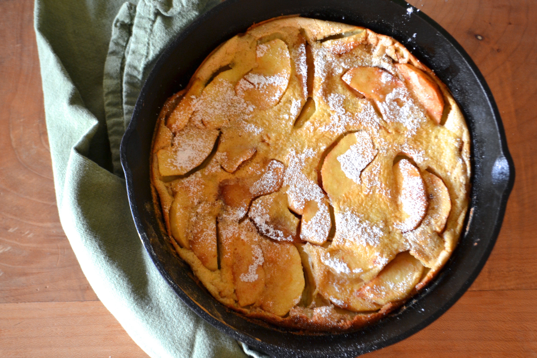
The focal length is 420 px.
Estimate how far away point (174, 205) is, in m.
0.304
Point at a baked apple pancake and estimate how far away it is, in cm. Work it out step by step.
Location: (312, 173)
Edge pixels: (158, 119), (460, 227)
Apparent size = sqrt((460 - 158)^2 + (227 - 119)^2) = 321 px
True size: about 23.5 cm
Depth = focal length * true size / apparent size = 420 * 23.5 / 321 = 30.7 cm
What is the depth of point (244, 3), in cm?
31.1
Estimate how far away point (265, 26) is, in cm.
32.8
